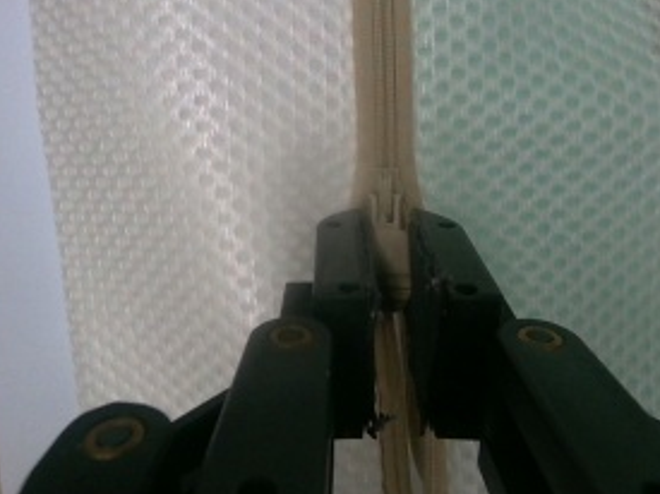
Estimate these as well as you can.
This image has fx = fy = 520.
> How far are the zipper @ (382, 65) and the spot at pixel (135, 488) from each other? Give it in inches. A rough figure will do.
3 inches
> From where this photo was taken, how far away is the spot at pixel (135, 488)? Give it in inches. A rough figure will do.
2 inches
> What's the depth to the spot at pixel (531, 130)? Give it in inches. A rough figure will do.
5 inches
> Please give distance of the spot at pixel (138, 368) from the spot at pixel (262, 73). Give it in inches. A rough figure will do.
3 inches
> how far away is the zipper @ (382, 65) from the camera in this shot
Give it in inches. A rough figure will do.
4 inches
